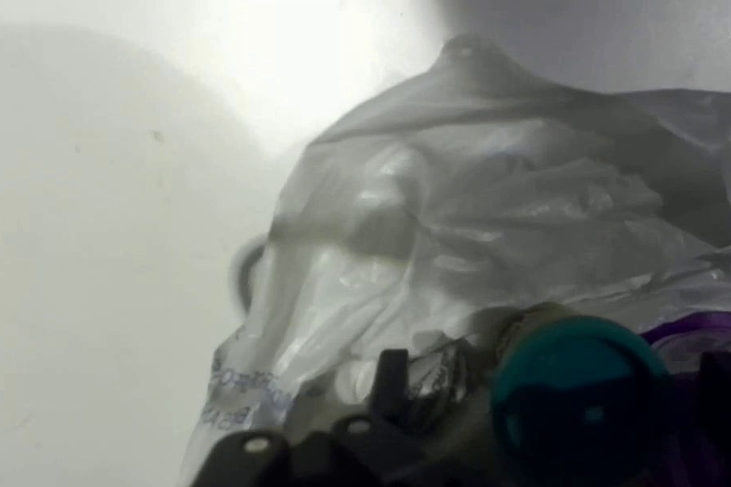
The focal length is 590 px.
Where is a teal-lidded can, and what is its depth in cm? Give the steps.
Location: (579, 395)
Edges: (490, 387), (658, 435)
Size in the image = √((658 − 490)² + (435 − 387)²) = 175 px
Physical size ≈ 4.6 cm
Distance = focal length × physical size ÷ size in the image = 590 × 4.6 ÷ 175 = 15.5 cm
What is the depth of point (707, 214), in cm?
17.5
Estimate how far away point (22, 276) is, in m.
0.210
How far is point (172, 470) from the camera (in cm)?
23.3
